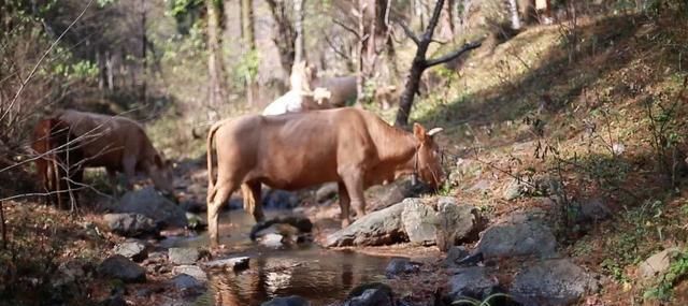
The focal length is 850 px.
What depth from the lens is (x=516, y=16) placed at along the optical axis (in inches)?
765

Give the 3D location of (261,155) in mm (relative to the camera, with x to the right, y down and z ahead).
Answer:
(-1179, 31, 12148)

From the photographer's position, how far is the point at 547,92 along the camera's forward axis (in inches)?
565

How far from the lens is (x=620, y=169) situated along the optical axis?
933cm

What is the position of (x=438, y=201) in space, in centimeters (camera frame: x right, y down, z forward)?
(117, 60, 1050)

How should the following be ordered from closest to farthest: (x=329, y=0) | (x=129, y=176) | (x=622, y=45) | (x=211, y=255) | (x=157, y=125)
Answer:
(x=211, y=255) < (x=622, y=45) < (x=129, y=176) < (x=329, y=0) < (x=157, y=125)

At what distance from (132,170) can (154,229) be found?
4.60 m

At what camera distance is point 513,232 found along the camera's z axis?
28.3ft

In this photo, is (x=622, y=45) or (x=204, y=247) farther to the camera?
(x=622, y=45)

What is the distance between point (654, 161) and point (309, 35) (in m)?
28.0

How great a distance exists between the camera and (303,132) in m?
12.2

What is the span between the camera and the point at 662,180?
8523 mm

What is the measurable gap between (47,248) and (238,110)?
17.8 metres

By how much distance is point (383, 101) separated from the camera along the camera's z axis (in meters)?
20.4

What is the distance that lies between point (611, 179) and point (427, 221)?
2.19 m

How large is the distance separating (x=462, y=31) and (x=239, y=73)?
25.9ft

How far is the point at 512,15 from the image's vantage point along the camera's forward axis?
64.5 ft

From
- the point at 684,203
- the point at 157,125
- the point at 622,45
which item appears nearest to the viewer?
the point at 684,203

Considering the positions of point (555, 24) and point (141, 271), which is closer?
point (141, 271)

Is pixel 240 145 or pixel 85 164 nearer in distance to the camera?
pixel 240 145

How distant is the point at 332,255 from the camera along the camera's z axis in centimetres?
1031

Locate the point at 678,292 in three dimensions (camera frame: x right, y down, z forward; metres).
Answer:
(2.55, 1.06, 6.45)

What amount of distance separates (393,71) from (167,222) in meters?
9.27
